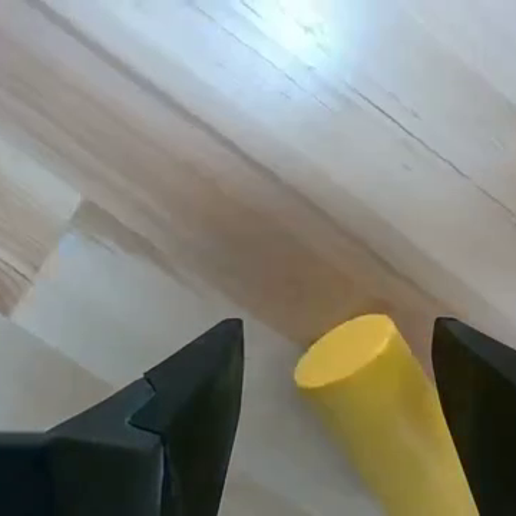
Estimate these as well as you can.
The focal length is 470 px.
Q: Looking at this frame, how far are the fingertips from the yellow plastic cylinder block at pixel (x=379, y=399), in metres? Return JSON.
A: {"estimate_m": 0.017}
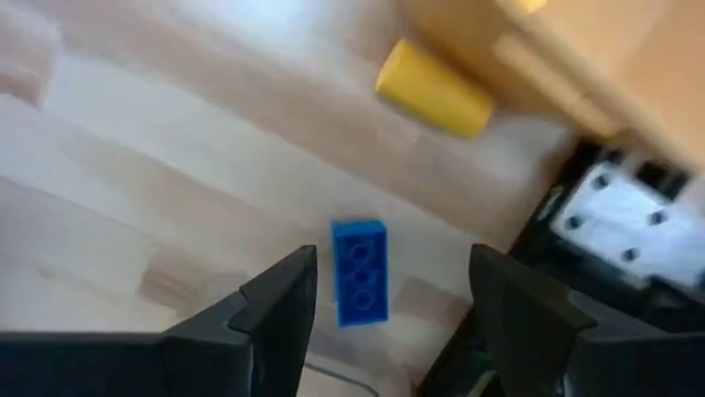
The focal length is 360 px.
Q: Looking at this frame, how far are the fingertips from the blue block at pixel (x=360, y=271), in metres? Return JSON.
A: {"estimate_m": 0.119}
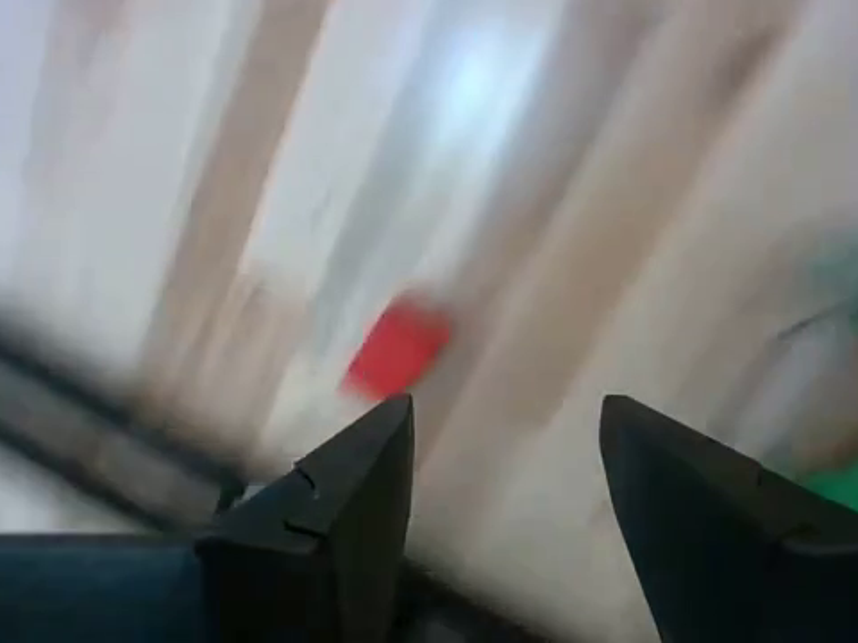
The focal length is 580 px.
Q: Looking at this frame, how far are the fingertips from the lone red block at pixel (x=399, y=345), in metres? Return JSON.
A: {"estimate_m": 0.171}
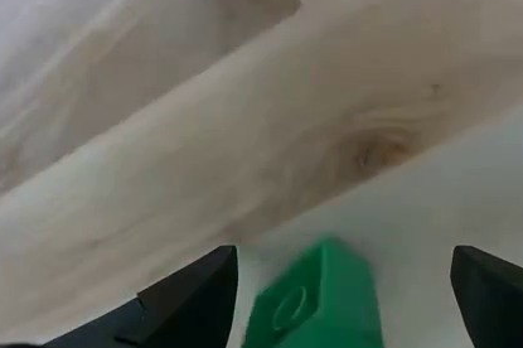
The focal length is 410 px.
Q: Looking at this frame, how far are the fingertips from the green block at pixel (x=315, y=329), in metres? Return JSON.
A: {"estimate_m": 0.024}
